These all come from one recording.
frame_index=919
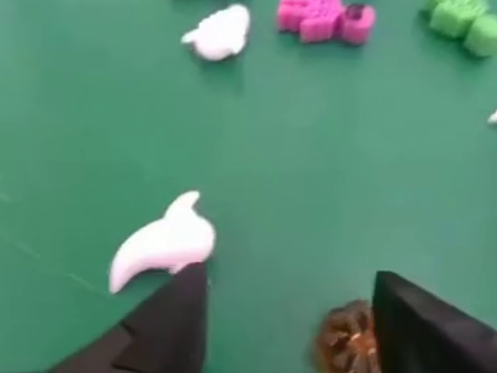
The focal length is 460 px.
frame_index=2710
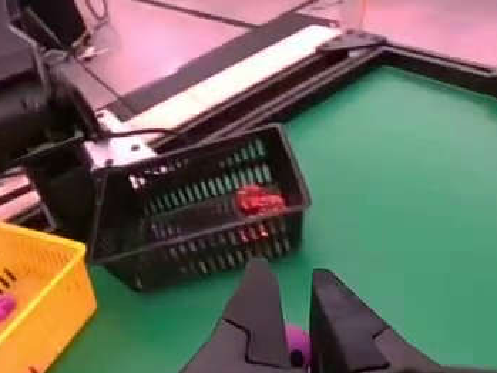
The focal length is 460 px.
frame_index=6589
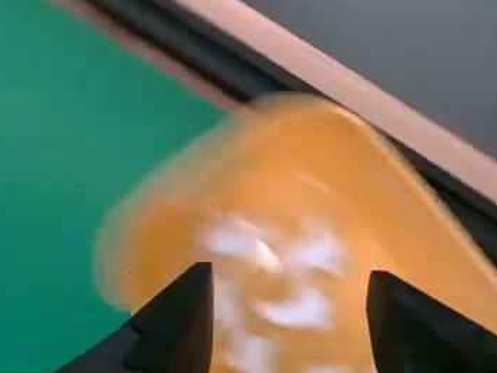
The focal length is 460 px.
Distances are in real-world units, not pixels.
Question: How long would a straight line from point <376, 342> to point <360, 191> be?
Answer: about 9.8 cm

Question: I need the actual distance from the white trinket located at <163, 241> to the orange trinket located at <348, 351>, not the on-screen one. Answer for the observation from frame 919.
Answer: about 5.9 cm

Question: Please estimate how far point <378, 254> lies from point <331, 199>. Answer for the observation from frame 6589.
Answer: about 3.0 cm

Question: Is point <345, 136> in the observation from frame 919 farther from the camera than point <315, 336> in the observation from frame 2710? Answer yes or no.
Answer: yes

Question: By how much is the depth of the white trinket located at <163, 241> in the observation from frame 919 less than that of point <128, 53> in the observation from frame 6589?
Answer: 10.3 cm

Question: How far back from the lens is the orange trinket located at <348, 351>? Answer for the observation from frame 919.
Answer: about 12.0 cm

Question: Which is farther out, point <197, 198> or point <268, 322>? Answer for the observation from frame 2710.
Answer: point <197, 198>

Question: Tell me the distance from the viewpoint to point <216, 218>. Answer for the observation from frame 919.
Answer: about 14.3 cm

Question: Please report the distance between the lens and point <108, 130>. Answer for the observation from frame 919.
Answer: about 16.0 cm

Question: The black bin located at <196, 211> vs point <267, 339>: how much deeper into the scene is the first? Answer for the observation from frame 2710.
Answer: about 33.0 cm

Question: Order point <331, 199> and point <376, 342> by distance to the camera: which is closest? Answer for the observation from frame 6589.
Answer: point <376, 342>

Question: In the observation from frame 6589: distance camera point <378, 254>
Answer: about 19.3 cm

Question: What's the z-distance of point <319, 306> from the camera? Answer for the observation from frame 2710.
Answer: about 8.5 cm

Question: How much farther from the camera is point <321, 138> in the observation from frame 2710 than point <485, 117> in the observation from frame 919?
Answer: 28.7 cm

